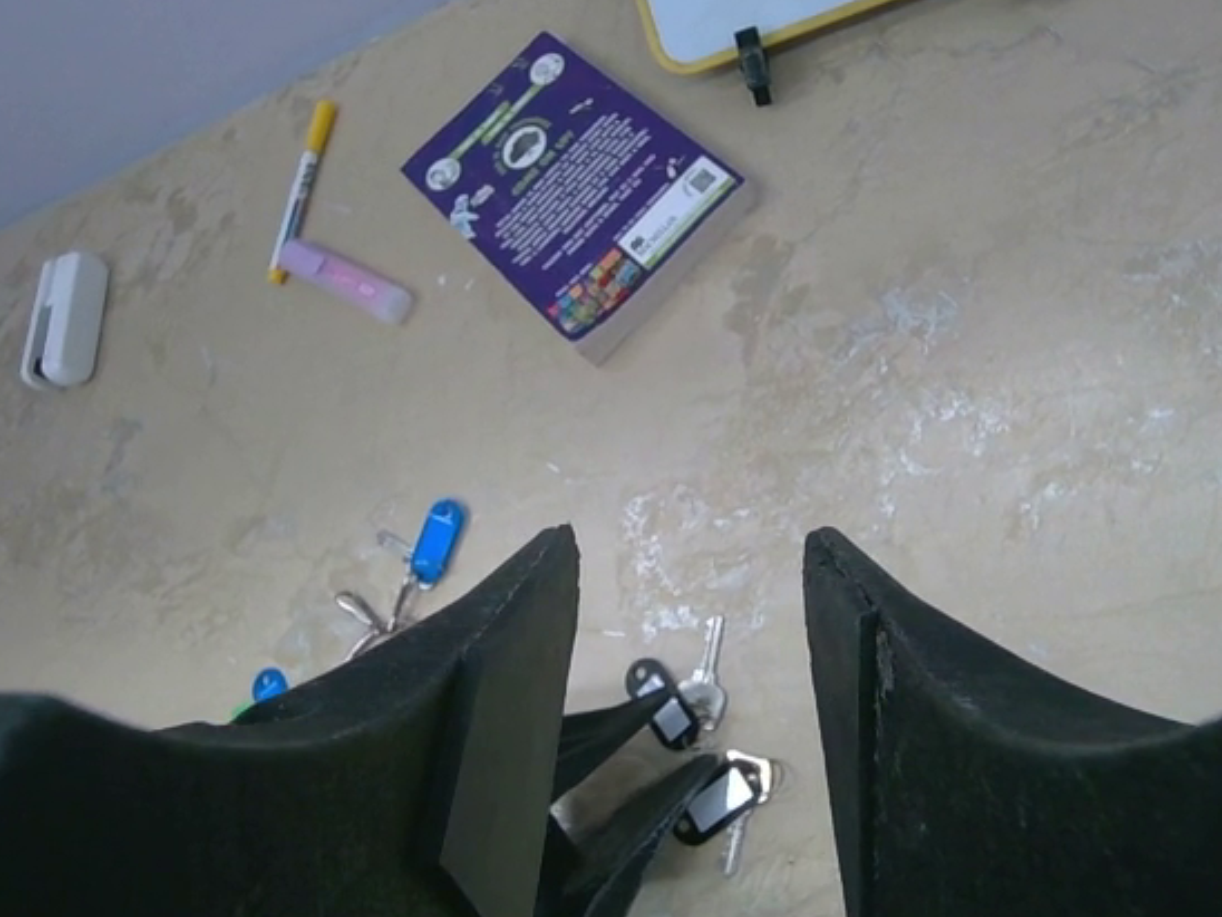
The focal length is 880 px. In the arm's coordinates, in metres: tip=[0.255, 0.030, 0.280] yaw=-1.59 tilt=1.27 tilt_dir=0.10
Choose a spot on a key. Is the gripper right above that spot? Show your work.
Key: pixel (701, 688)
Where the gripper would land: (912, 688)
Error right in the image ≈ -0.098 m
Error up in the image ≈ 0.004 m
Image right, in the arm's axes = (cos(yaw), sin(yaw)) = (cos(-1.59), sin(-1.59)) = (-0.019, -1.000)
Image up, in the arm's axes = (-sin(yaw), cos(yaw)) = (1.000, -0.019)
Move = error right × image right + error up × image up = -0.098 × (-0.019, -1.000) + 0.004 × (1.000, -0.019) = (0.006, 0.098) m
Target = tip + move = (0.255, 0.030) + (0.006, 0.098) = (0.261, 0.128) m
Distance to move = √(0.006² + 0.098²) = 0.098 m
Lined up (within 0.02 m)? 0.098 ≥ 0.02, so no
